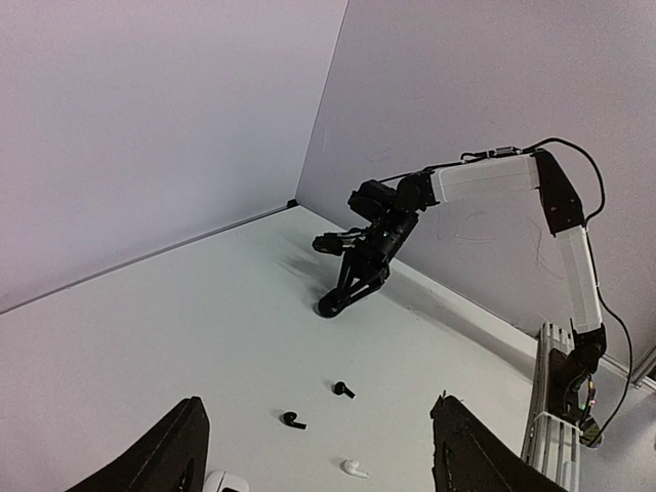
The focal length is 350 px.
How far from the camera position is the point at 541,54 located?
21.47 inches

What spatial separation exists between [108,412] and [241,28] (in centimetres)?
63.2

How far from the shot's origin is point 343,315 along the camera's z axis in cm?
60.3

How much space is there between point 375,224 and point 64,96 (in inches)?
20.84

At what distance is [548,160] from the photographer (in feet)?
1.399

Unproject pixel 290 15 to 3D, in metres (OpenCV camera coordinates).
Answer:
(-0.056, -0.461, 0.616)

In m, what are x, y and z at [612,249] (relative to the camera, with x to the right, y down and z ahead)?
(0.638, 0.021, 0.569)

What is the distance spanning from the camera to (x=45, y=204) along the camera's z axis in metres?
0.398

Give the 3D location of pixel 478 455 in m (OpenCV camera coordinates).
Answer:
(0.037, 0.050, 0.064)

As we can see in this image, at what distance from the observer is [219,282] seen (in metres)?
0.593

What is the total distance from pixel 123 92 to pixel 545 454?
842 mm

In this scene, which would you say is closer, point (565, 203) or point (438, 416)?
point (438, 416)

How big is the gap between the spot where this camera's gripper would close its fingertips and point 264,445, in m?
0.329

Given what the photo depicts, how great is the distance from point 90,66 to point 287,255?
0.512 metres

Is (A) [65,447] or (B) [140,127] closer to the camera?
(A) [65,447]

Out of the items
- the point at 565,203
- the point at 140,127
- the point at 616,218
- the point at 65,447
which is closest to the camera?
the point at 65,447

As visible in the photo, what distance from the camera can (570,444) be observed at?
404 millimetres

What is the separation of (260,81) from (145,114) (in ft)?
0.874

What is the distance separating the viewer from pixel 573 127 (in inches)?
21.90

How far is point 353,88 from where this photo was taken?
31.87 inches

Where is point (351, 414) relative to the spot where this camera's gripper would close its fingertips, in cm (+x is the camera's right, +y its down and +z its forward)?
(4.5, 17.9, 33.1)

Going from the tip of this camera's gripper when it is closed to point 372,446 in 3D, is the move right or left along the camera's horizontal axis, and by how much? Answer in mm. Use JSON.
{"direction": "right", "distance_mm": 69}

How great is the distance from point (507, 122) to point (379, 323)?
49.4 centimetres

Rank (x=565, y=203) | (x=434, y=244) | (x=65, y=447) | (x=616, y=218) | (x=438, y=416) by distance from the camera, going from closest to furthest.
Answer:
(x=438, y=416)
(x=65, y=447)
(x=565, y=203)
(x=616, y=218)
(x=434, y=244)

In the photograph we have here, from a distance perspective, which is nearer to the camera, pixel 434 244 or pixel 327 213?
pixel 434 244

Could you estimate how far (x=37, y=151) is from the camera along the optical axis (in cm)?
35.4

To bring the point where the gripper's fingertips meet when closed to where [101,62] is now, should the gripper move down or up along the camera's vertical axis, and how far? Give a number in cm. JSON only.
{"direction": "up", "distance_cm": 29.8}
